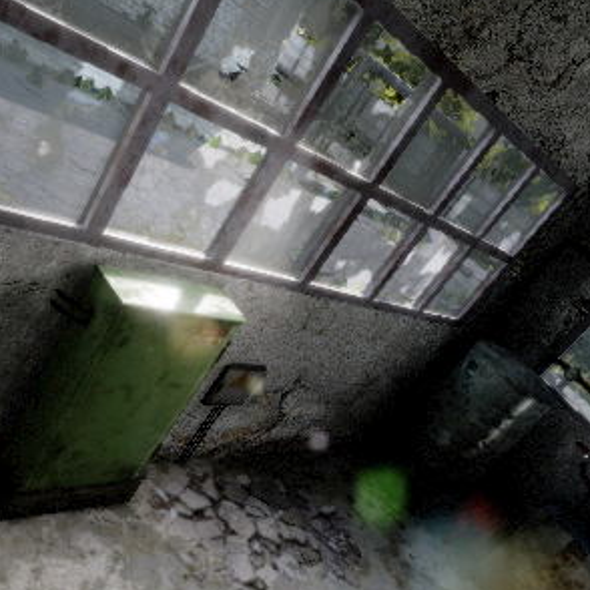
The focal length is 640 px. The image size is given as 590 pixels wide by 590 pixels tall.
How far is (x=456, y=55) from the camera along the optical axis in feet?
19.7

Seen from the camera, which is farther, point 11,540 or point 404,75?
point 404,75

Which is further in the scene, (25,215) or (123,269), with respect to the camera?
(123,269)

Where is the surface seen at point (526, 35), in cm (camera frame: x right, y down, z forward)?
(209, -227, 640)

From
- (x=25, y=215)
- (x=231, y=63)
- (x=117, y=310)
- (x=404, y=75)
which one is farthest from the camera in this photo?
(x=404, y=75)

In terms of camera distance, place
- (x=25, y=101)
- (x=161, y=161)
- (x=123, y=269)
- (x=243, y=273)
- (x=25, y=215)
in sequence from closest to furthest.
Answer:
(x=25, y=215) < (x=123, y=269) < (x=243, y=273) < (x=25, y=101) < (x=161, y=161)

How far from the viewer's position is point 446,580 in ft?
28.9

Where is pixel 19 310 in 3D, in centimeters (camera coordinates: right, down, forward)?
(-207, 14, 481)

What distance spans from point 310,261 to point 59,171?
8348mm

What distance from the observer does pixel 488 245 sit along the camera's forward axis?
349 inches

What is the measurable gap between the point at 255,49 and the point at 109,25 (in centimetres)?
1126

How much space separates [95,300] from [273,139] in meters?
1.89

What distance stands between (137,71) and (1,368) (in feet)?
8.15

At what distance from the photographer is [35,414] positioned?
5.30 meters

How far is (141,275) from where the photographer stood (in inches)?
207

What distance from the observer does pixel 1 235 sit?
4366 mm

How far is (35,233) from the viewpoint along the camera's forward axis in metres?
4.54

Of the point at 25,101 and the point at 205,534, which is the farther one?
the point at 25,101

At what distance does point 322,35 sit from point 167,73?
63.9 metres

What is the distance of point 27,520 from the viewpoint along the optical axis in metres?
5.58

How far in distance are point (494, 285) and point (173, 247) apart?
230 inches

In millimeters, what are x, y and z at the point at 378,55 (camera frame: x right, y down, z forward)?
(6563, -18505, 55965)

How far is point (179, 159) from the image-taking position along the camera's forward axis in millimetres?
19358
